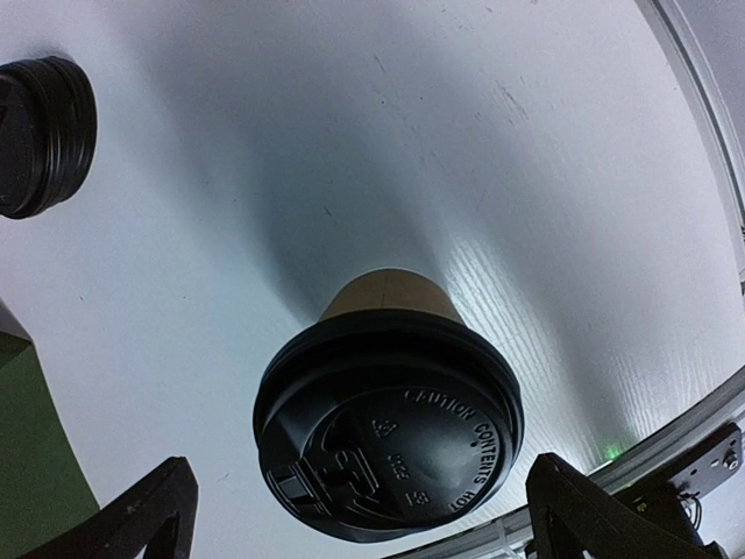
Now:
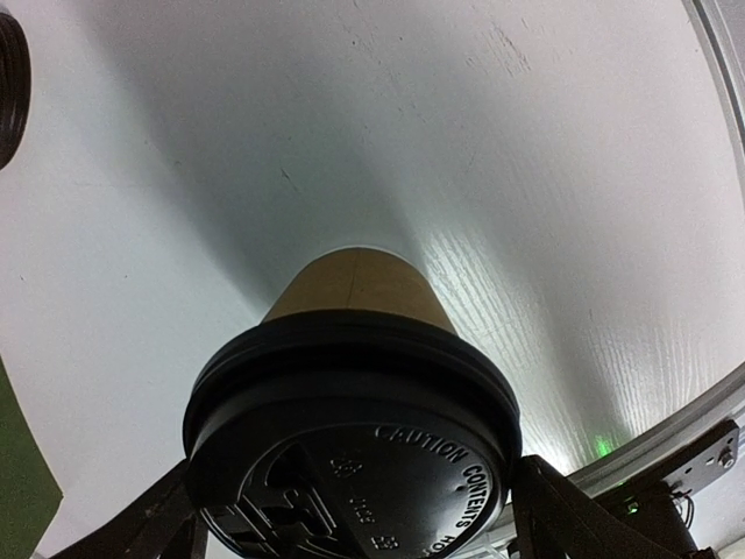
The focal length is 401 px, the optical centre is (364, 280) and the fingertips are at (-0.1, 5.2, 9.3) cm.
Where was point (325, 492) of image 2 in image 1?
[368, 452]
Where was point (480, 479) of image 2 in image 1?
[489, 436]
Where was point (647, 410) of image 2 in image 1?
[650, 414]
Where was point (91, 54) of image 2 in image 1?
[151, 101]
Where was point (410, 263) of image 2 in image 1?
[433, 281]
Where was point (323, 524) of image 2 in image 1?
[367, 483]
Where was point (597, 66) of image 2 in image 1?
[587, 113]
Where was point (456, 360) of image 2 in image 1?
[466, 343]
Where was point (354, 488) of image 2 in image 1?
[391, 445]
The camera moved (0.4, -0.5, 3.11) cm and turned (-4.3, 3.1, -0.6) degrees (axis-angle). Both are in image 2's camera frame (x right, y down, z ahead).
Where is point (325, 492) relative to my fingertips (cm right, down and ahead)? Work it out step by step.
In image 1: (368, 452)
Lens distortion: too large to triangulate
Depth: about 7.6 cm
Right of the camera: about -0.8 cm
Down from the camera: about 4.5 cm
From the fingertips = (right, down, depth) - fingertips = (-0.8, 4.5, 7.6) - (-0.1, 5.2, 9.3) = (-0.7, -0.7, -1.7) cm
Between the fingers? maybe
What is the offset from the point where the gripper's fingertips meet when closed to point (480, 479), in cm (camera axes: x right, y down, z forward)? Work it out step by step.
In image 1: (489, 436)
Lens distortion: large, but it has little effect on this depth
Without the rotation = (489, 436) rotated by (4.3, -3.1, 0.6) degrees = (461, 401)
Disparity in y = 401 - 479 = -78 px
Pixels from centre = 401 - 280 = 121 px
Depth = (focal length * move down - pixels from centre * move ahead) / disparity = (401 * (-0.5) - 121 * 3.11) / (-78) = (-200.5 - 376.31) / (-78) = -576.81 / (-78) = 7.4 cm
Right of the camera: about 2.4 cm
Down from the camera: about 4.1 cm
From the fingertips = (right, down, depth) - fingertips = (2.4, 4.1, 7.4) - (-0.1, 5.2, 9.3) = (2.5, -1.1, -1.9) cm
Between the fingers? no
